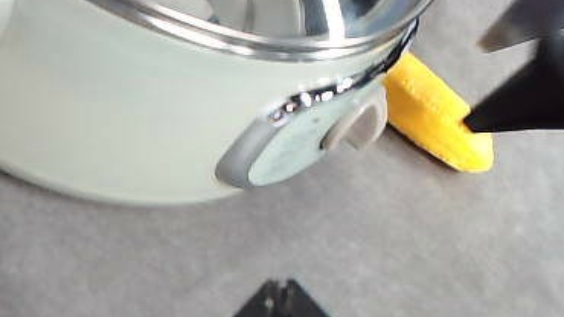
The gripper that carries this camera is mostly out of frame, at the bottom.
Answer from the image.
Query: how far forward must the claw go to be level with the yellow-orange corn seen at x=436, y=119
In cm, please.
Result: Around 30.0 cm to go.
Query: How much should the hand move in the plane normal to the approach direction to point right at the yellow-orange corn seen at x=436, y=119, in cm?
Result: It's 9.8 cm to the right and 5.4 cm down.
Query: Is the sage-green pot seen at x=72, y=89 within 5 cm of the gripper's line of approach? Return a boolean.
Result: false
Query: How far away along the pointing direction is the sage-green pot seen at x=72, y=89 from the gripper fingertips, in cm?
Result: That'd be 11.8 cm.
